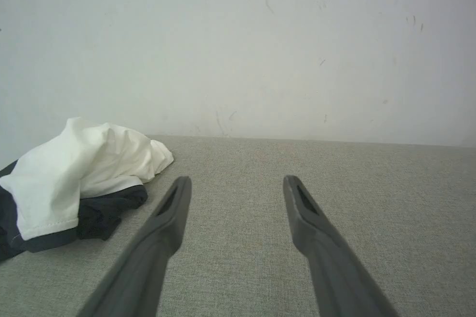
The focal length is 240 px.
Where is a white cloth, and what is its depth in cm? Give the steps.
Pixel: (100, 158)
Endpoints: (17, 207), (137, 132)
Apparent size = √((137 - 17)² + (207 - 132)²) = 142 px
Physical size ≈ 15.0 cm
Distance = focal length · physical size / apparent size = 240 · 15.0 / 142 = 25.4 cm
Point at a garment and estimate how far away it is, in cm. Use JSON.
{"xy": [53, 200], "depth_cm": 21.2}
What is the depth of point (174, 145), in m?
0.449
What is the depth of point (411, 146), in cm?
44.9
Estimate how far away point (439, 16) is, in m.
0.439
